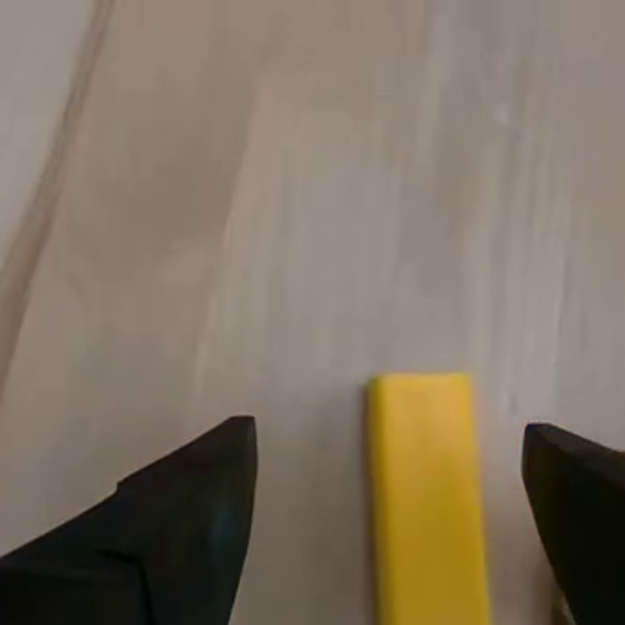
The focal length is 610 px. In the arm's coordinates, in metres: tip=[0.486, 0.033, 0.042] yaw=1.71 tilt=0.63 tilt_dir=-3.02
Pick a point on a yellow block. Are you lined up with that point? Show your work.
Yellow block: pixel (428, 512)
Spot straight below the gripper: (378, 456)
Error right in the picture ≈ 0.011 m
Error up in the picture ≈ -0.013 m
Picture right, in the arm's axes = (cos(yaw), sin(yaw)) = (cos(1.71), sin(1.71)) = (-0.139, 0.990)
Picture up, in the arm's axes = (-sin(yaw), cos(yaw)) = (-0.990, -0.139)
Move = error right × picture right + error up × picture up = 0.011 × (-0.139, 0.990) + (-0.013) × (-0.990, -0.139) = (0.011, 0.013) m
Target = tip + move = (0.486, 0.033) + (0.011, 0.013) = (0.497, 0.046) m
Length of the move = √(0.011² + 0.013²) = 0.017 m
Lined up (within 0.02 m)? 0.017 < 0.02, so yes
